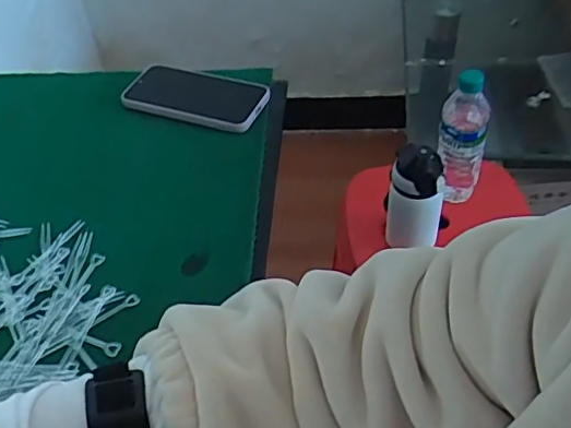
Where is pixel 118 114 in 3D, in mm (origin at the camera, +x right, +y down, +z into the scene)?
(-182, -109, 664)

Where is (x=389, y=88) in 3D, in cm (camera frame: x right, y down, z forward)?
(28.2, -34.0, 166.4)

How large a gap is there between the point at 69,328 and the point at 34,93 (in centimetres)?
30.3

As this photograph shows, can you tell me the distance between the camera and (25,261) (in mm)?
529

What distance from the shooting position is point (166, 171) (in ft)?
2.207

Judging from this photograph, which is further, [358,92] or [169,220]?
[358,92]

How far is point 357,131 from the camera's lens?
5.711 feet

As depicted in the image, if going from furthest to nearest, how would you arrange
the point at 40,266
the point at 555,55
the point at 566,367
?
the point at 555,55, the point at 40,266, the point at 566,367

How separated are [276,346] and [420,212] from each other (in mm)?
503

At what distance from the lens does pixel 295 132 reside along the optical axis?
5.691 ft

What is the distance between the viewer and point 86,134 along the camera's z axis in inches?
25.88

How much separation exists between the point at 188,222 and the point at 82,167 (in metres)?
0.132

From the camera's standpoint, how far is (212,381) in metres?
0.363

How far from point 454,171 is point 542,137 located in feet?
0.835

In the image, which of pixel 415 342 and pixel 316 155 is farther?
pixel 316 155

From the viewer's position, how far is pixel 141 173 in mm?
676

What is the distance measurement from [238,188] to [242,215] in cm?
3.8

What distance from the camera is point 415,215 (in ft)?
2.753

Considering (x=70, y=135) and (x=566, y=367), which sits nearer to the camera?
(x=566, y=367)

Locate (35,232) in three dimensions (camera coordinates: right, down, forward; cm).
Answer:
(-22.9, 1.6, 55.7)

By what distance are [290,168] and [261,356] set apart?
1.262 metres

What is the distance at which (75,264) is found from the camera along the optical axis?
53.0 cm

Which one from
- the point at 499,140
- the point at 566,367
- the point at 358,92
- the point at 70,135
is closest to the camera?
the point at 566,367
